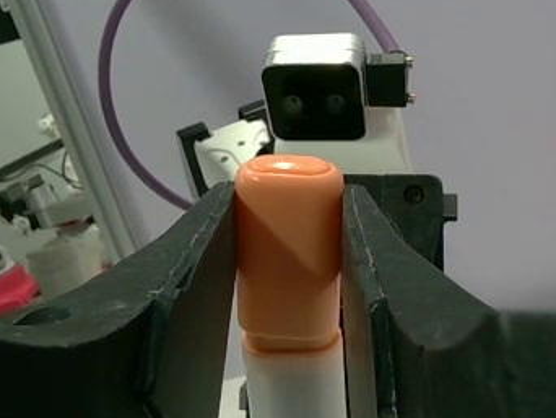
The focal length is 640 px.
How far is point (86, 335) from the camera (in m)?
0.061
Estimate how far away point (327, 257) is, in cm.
13.4
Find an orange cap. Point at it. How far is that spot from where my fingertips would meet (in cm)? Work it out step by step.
Where the fingertips would meet: at (288, 201), depth ≈ 14.9 cm
Orange cap: at (286, 195), depth ≈ 13.1 cm
Forward = object depth - fingertip depth = 13.1 - 14.9 = -1.8 cm
Right of the fingertips ≈ 0.0 cm
Down from the fingertips ≈ -0.3 cm
Distance = √(forward² + right² + down²) = √((-1.8)² + 0.0² + (-0.3)²) = 1.8 cm
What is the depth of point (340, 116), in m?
0.271
